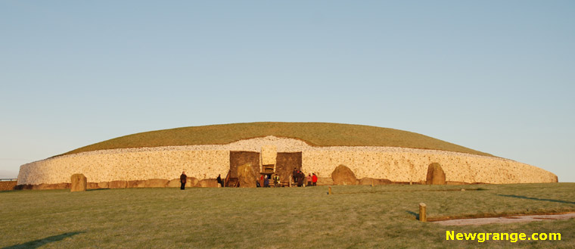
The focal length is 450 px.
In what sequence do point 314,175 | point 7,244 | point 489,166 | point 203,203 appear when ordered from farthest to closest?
point 489,166 > point 314,175 > point 203,203 > point 7,244

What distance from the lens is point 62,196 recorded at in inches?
1145

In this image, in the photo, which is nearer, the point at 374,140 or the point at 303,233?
the point at 303,233

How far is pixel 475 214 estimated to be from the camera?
15406mm

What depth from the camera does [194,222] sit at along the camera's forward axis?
1622cm

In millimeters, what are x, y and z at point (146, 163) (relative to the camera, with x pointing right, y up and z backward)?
(-13216, -3614, -42156)

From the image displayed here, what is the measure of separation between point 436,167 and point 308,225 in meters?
24.9

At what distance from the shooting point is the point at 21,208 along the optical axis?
71.9 ft

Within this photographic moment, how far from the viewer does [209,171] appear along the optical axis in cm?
4059

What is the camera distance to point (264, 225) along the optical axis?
15008 millimetres

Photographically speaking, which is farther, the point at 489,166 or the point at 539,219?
the point at 489,166

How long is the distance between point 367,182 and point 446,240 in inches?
1121

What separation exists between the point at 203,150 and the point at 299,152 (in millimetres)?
8945

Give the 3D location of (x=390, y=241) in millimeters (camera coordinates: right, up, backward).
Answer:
(2700, -3088, -11852)

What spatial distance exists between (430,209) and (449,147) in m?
37.6

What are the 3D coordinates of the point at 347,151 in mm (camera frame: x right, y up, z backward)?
(5559, -2517, -41594)

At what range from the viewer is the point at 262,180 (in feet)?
127

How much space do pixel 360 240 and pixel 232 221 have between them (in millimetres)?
5640

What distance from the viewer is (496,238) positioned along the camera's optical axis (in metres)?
11.5

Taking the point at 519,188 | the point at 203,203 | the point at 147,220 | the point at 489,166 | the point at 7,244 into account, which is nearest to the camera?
the point at 7,244

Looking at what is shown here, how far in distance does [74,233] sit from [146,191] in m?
17.7

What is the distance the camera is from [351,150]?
42500 millimetres

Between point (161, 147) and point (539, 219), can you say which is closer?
point (539, 219)
